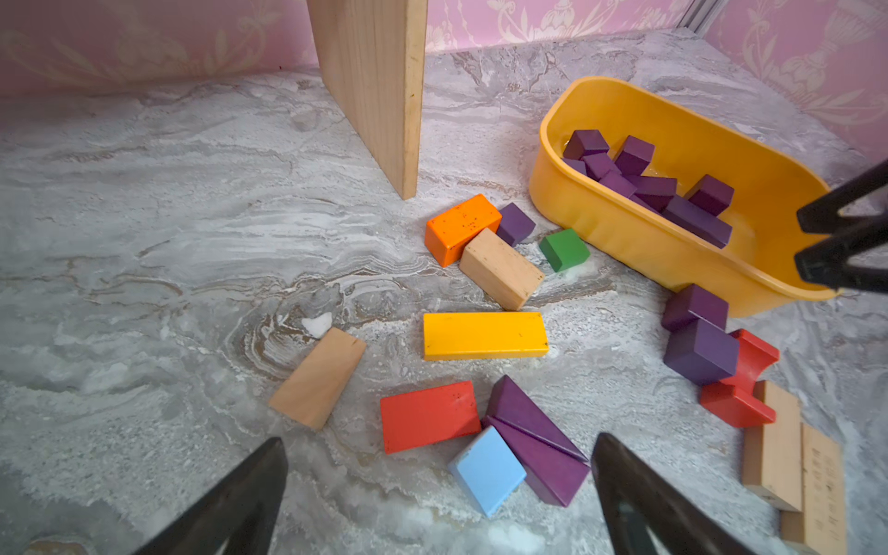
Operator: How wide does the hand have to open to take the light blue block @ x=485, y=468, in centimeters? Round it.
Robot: 3cm
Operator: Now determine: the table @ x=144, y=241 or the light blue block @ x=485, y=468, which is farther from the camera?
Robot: The table
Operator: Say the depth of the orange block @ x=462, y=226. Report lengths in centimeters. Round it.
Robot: 25cm
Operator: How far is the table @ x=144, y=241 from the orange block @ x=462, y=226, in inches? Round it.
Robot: 10in
